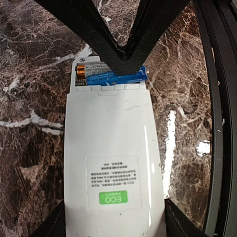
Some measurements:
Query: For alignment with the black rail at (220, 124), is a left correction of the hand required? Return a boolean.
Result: False
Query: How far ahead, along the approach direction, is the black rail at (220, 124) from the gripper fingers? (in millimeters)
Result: 41
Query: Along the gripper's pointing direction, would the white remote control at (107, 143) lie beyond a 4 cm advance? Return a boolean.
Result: False
